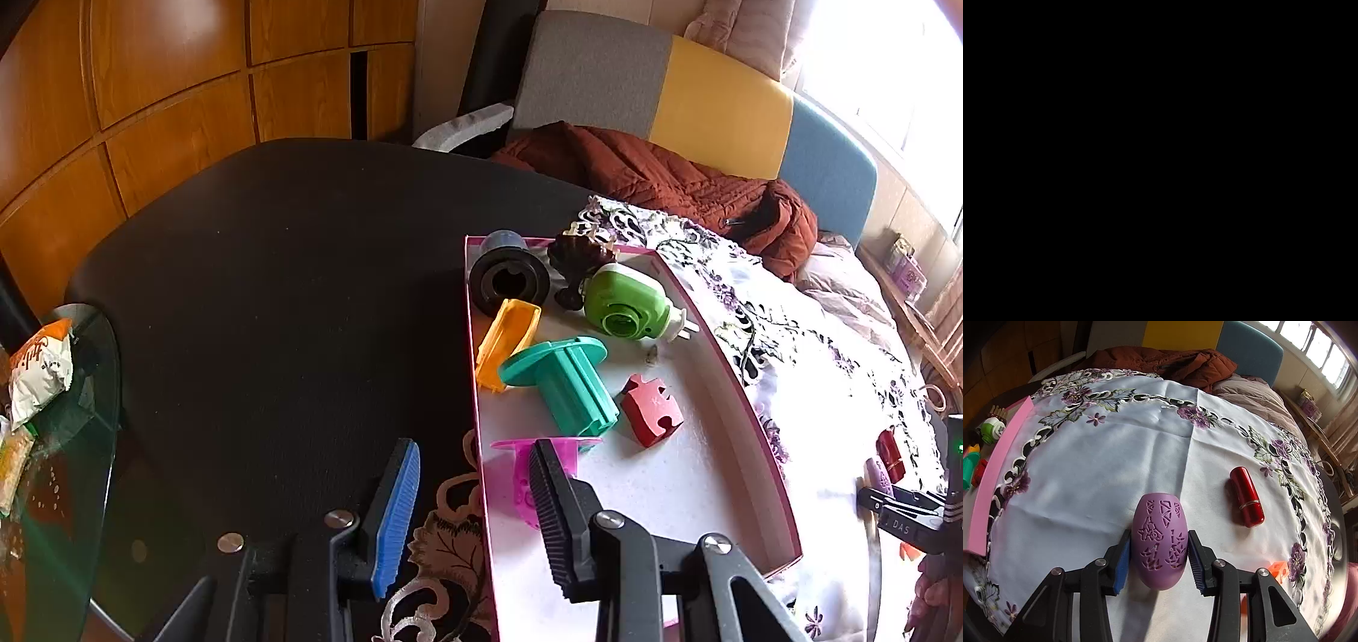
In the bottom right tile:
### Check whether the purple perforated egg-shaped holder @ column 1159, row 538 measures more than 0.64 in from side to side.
yes

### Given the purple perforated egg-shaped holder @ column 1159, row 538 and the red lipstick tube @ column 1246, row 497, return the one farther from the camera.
red lipstick tube

